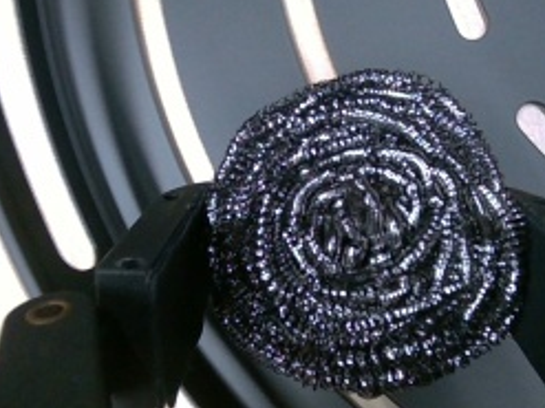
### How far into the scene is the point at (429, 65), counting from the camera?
0.120 m

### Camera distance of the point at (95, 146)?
0.136 m

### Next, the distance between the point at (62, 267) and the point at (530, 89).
0.137 m

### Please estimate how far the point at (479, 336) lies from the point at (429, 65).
0.075 m

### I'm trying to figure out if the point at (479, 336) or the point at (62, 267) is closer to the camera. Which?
the point at (479, 336)

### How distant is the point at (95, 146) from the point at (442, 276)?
0.104 m

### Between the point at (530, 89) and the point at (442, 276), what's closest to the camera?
the point at (442, 276)

